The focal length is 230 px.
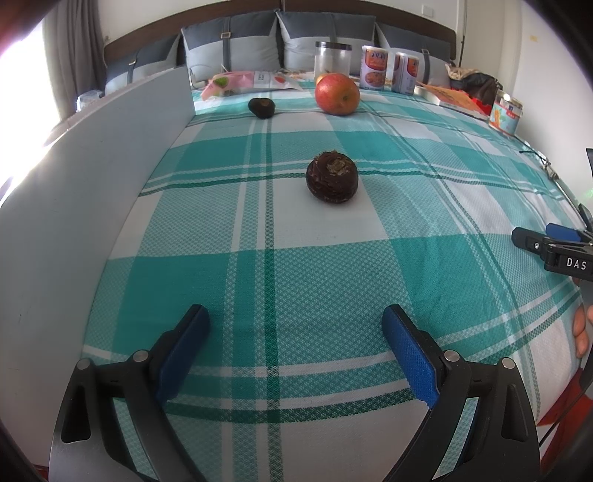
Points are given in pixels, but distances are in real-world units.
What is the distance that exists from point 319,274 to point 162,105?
276 millimetres

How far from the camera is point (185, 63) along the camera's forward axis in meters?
0.91

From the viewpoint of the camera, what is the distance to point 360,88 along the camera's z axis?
17.70 inches

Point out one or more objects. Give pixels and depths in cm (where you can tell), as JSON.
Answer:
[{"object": "red-and-yellow apple", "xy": [337, 93], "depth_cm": 26.3}, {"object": "grey upright board", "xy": [93, 193]}, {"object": "small dark avocado-like fruit", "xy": [261, 108], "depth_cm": 27.7}, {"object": "teal-and-white checked cloth", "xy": [259, 278], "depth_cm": 12.9}]

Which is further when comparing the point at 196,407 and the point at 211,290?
the point at 211,290

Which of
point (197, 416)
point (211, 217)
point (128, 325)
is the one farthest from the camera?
point (211, 217)

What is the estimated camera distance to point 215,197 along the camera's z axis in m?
0.18

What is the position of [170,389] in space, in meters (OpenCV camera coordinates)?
(-0.044, 0.051, 0.062)

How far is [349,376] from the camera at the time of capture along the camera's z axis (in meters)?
0.09

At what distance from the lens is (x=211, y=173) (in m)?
0.20

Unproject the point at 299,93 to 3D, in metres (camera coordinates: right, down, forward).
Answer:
(0.011, -0.305, 0.386)

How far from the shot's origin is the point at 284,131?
0.834ft

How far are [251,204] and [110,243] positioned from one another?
0.12 meters

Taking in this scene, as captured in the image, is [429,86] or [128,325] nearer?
[128,325]

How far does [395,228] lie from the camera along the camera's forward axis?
5.92 inches

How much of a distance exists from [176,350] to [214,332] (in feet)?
0.12

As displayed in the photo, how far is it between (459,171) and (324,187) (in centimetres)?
18.7

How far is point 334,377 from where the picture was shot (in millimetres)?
93
